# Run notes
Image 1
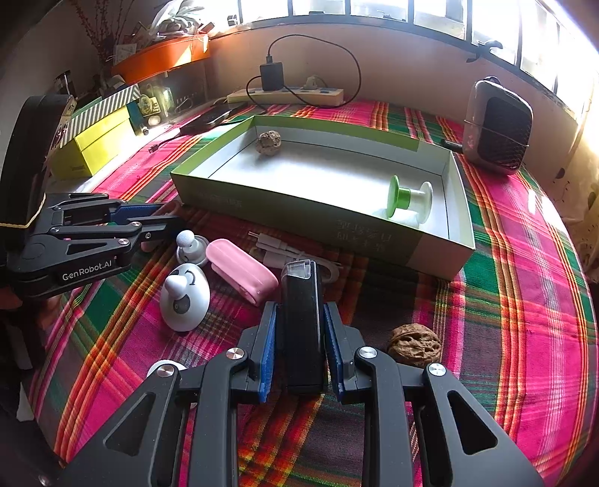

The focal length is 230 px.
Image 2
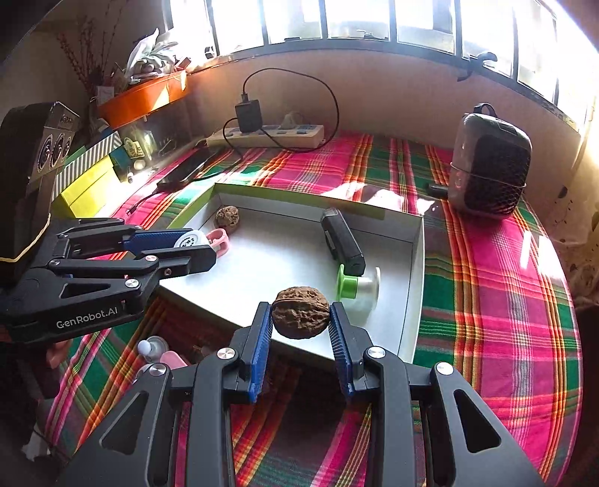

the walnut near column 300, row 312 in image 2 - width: 0.028 m
